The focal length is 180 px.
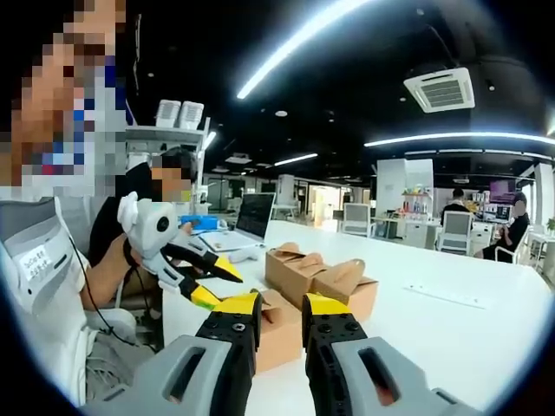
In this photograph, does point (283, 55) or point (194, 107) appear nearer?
point (283, 55)

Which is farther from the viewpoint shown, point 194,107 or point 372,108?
point 372,108

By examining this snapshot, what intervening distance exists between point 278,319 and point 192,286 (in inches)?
4.67

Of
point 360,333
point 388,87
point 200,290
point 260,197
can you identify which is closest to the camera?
point 360,333

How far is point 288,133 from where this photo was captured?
4.28 meters

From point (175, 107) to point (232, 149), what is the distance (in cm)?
354.5

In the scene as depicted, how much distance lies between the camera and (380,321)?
280mm

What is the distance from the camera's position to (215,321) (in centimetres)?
7.2

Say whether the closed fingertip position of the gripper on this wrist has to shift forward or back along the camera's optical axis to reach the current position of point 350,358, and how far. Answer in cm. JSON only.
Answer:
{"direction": "back", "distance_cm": 8.2}

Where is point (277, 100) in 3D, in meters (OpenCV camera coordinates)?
(-0.056, -1.928, 2.844)

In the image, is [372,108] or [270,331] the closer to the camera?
[270,331]

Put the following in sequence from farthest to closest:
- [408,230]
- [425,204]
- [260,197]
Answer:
[425,204], [408,230], [260,197]

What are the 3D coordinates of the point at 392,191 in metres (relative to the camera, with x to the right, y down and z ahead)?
(3.256, -0.531, 4.625)

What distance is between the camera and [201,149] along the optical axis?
211.7 cm

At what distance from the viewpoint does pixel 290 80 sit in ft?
7.23

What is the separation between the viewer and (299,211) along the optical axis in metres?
5.57

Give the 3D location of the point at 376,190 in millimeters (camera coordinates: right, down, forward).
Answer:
(2968, -590, 5104)

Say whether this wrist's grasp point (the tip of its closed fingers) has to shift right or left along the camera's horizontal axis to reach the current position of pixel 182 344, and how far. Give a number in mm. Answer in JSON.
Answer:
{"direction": "left", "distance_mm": 49}

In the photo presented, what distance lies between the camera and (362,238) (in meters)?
1.15

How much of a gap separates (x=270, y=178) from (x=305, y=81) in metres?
3.77

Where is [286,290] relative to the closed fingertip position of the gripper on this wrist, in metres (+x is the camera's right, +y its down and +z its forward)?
(0.002, 0.138, 0.275)

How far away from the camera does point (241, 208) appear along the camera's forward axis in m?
1.12

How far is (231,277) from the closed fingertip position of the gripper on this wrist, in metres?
0.15

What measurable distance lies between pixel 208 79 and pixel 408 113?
134.42 inches

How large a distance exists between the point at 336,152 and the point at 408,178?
92.56 inches

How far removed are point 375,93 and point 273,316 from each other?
10.121 ft

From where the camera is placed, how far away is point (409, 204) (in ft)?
10.53
